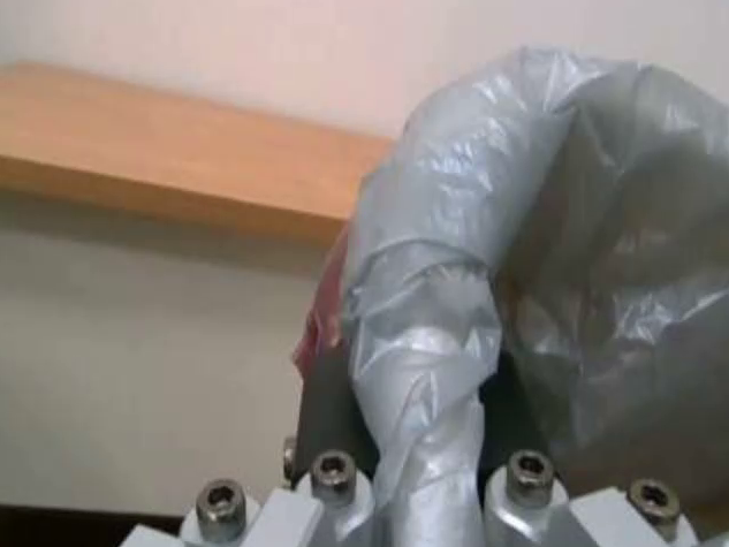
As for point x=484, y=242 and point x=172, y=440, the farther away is point x=172, y=440.
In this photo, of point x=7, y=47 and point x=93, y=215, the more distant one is point x=7, y=47.
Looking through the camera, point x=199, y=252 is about 0.29 metres away.
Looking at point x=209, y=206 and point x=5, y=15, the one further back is point x=5, y=15.
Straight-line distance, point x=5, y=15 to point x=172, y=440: 0.41 metres.
